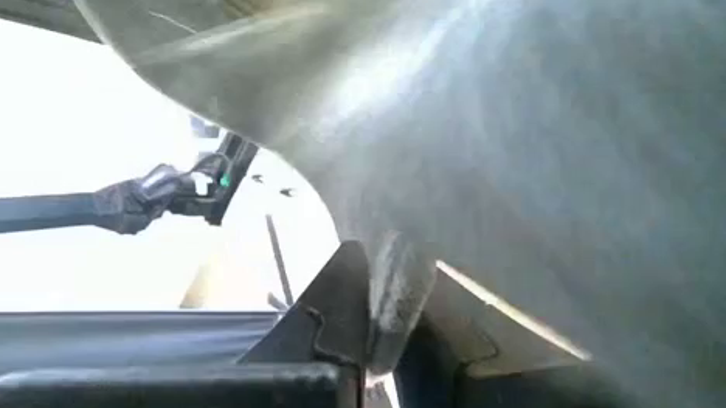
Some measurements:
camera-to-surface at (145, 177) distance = 0.660 meters
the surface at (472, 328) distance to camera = 0.070 meters
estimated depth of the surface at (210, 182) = 0.707 meters
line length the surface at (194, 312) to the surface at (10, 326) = 0.656 meters
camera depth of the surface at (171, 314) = 1.990 meters
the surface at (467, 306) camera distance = 0.077 meters
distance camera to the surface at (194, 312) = 2.057 meters
